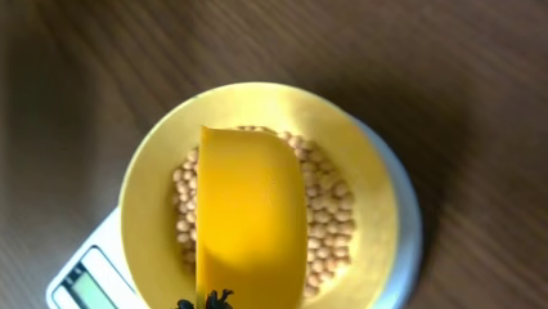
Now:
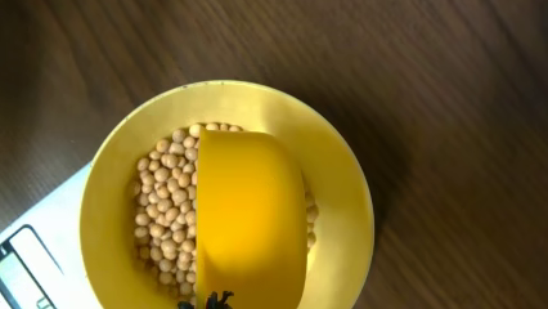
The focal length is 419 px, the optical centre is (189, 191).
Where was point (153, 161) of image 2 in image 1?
[187, 171]
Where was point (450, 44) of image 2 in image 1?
[491, 3]
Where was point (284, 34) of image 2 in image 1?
[308, 32]
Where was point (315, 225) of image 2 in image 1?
[354, 212]
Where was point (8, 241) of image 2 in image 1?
[80, 261]
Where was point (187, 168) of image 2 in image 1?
hidden
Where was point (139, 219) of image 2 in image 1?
[180, 226]
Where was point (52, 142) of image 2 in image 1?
[110, 170]
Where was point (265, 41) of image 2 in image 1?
[290, 43]
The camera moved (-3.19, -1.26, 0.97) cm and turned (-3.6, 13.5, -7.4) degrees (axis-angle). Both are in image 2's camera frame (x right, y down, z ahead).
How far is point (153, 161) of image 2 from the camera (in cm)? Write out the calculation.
Same point in image 1: (187, 171)
Lens distortion: small
Without the rotation = (187, 171) rotated by (3.6, -13.5, 7.4) degrees = (91, 137)
Disparity in x = 91 - 153 = -62 px
Pixels from centre = 91 - 189 = -98 px
Depth = (focal length · move right - pixels from centre · move ahead) / disparity = (419 · (-3.19) - (-98) · 0.97) / (-62) = (-1336.61 - (-95.06)) / (-62) = -1241.55 / (-62) = 20.0 cm
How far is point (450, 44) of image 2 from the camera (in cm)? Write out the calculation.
Same point in image 1: (491, 3)
Lens distortion: small
Without the rotation = (491, 3) rotated by (3.6, -13.5, 7.4) degrees = (386, 28)
Disparity in x = 386 - 450 = -64 px
Pixels from centre = 386 - 189 = 197 px
Depth = (focal length · move right - pixels from centre · move ahead) / disparity = (419 · (-3.19) - 197 · 0.97) / (-64) = (-1336.61 - 191.09) / (-64) = -1527.7 / (-64) = 23.9 cm
